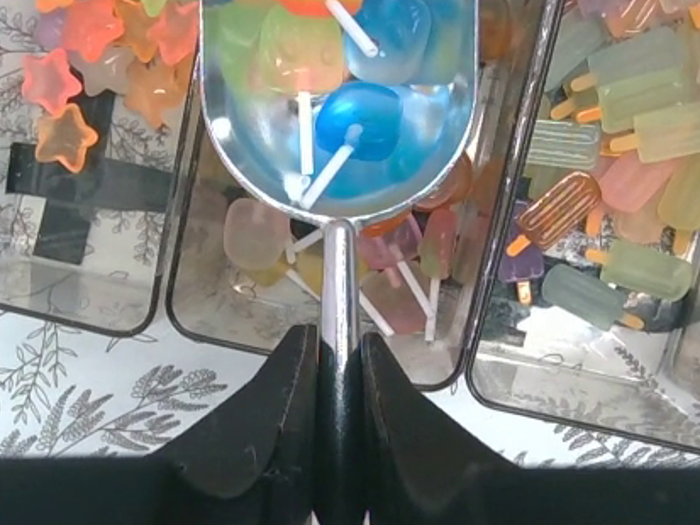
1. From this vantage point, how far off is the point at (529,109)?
The depth is 16.2 centimeters.
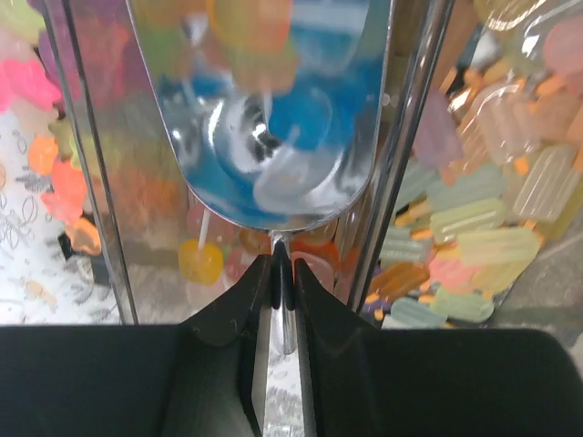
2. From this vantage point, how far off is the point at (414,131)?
The depth is 12.8 centimeters.
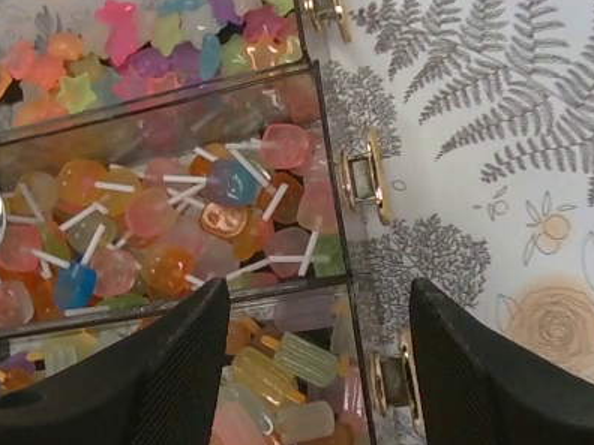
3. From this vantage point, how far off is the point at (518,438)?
The depth is 6.4 centimeters.
